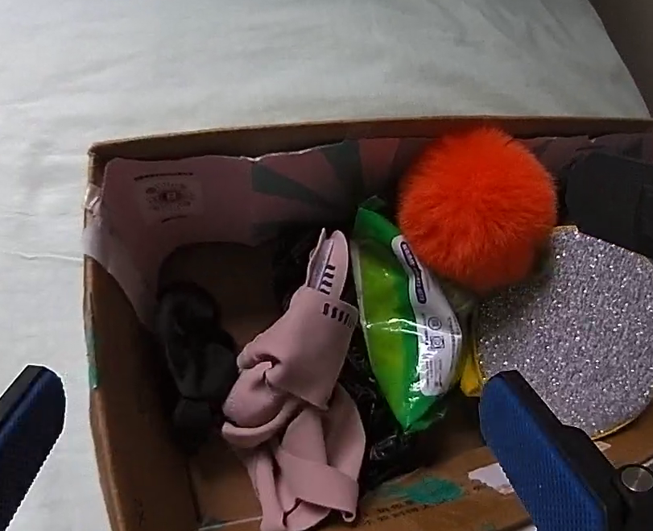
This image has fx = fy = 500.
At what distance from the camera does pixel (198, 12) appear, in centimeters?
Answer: That's 30.6cm.
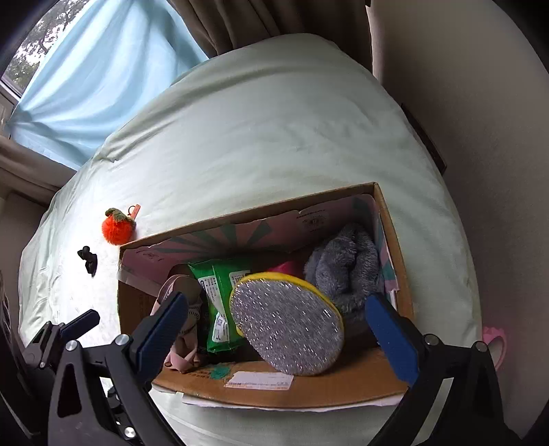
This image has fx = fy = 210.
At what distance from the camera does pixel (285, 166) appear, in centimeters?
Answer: That's 26.7cm.
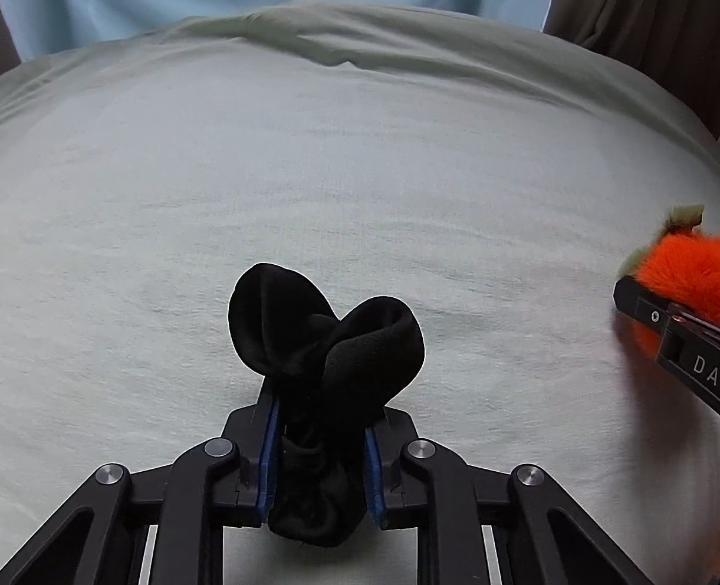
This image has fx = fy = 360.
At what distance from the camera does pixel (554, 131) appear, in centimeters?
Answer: That's 27.0cm.
